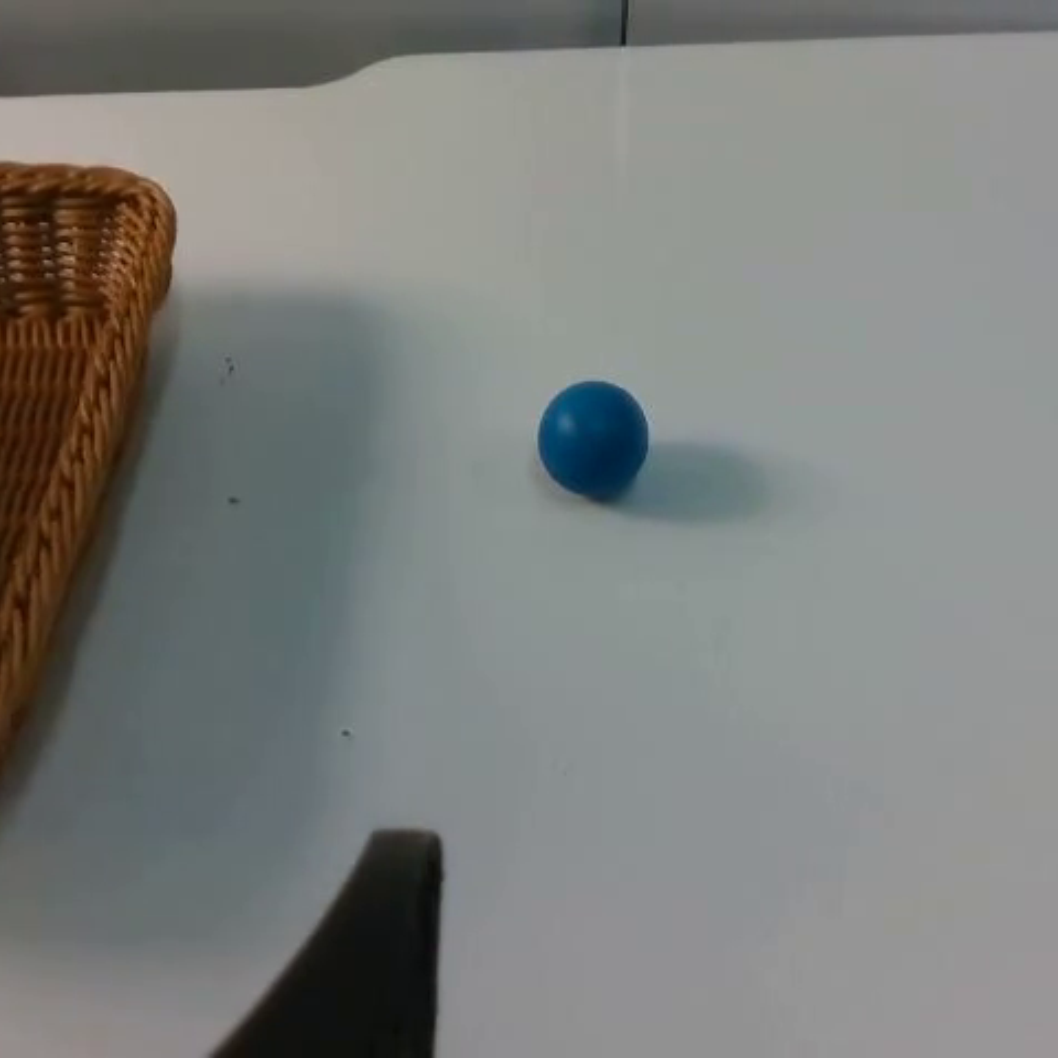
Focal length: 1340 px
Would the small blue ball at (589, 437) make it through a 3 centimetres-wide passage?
No
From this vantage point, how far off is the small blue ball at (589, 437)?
Roughly 19.6 inches from the viewpoint.
